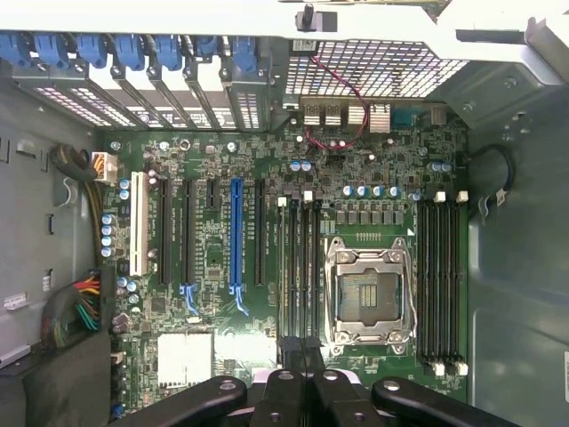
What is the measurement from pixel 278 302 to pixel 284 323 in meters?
0.019

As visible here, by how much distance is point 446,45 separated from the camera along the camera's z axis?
177 mm

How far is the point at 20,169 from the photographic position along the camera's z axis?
0.693 feet

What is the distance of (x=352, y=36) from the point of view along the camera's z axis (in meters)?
0.160

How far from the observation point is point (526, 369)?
0.244m

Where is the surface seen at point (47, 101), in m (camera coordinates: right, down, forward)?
(-0.156, -0.077, 0.229)

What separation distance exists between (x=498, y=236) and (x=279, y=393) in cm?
25.7

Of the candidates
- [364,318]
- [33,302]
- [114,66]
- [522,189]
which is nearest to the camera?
[114,66]

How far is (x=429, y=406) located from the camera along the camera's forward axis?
85mm

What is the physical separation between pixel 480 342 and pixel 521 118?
0.609ft

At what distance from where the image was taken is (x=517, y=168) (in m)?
0.254

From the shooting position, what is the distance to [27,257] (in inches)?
8.60

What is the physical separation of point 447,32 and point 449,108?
0.129 metres

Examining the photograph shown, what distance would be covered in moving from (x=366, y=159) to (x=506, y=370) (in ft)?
0.651

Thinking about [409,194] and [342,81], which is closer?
[342,81]

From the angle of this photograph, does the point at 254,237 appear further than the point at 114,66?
Yes

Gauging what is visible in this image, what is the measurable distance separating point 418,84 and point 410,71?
27mm

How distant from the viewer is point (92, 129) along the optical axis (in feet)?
0.960

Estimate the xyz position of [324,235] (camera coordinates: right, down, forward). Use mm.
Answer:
(36, 15, 308)

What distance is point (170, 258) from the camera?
30.1 cm

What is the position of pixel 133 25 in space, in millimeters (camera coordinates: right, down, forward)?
(-67, -86, 155)

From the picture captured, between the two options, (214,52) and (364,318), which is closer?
(214,52)

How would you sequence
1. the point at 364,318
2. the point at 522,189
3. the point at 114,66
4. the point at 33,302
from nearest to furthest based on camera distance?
the point at 114,66
the point at 33,302
the point at 522,189
the point at 364,318
